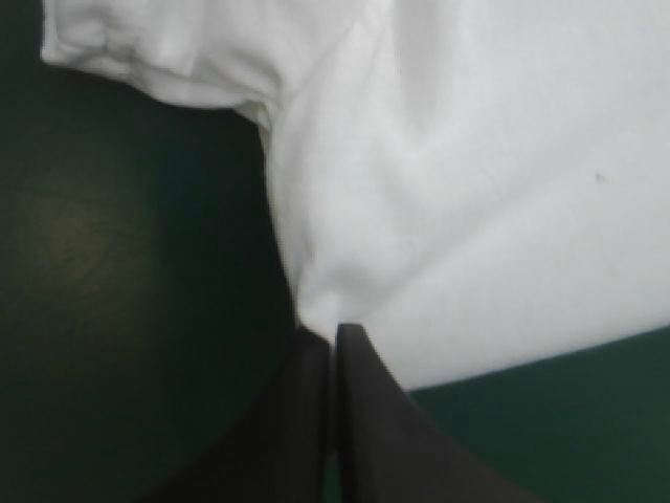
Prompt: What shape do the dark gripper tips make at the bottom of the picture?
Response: They form a narrow wedge that tapers upward to a blunt point.

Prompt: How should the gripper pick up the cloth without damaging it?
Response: Pinch a fold or edge of the cloth gently and lift slowly so that it doesn't snag or stretch.

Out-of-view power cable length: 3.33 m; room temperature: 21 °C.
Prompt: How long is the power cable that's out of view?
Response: The power cable is 3.33 m long.

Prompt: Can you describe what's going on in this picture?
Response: A piece of white fabric, possibly a garment, lies with soft folds on a dark green surface. The dark tips of a gripper reach in from the bottom, right by the fabric's edge. The view is a bit blurry, and a faint patch of light shows on the surface to the left.

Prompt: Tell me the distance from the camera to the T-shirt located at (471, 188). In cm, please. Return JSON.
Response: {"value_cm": 13.8}

